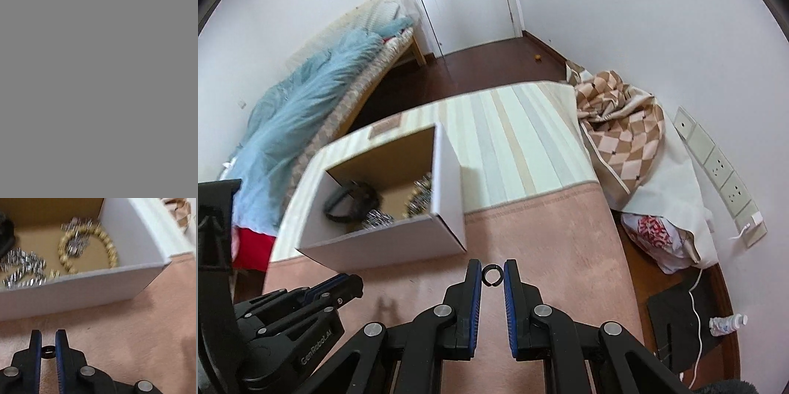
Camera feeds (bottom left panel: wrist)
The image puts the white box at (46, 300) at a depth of 5 inches.
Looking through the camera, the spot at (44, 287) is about 4 inches away.
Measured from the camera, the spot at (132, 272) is 5 inches away.
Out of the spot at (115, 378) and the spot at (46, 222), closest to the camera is the spot at (115, 378).
